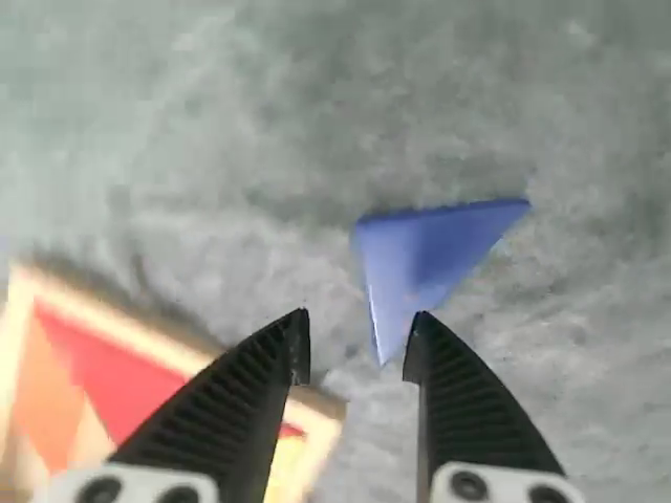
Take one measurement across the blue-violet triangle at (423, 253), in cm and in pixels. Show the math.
Actual size ≈ 3.1 cm
Opposite edges: (381, 214), (456, 284)
Size in the image = √((456 - 381)² + (284 - 214)²) = 103 px
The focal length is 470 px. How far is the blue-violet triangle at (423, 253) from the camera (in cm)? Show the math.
Distance = focal length × actual size / size in the image = 470 × 3.1 / 103 = 14.1 cm
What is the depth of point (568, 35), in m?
0.119
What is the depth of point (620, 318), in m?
0.138
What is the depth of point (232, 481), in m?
0.076
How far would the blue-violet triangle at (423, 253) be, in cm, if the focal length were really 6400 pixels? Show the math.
Distance = focal length × actual size / size in the image = 6400 × 3.1 / 103 = 192.6 cm
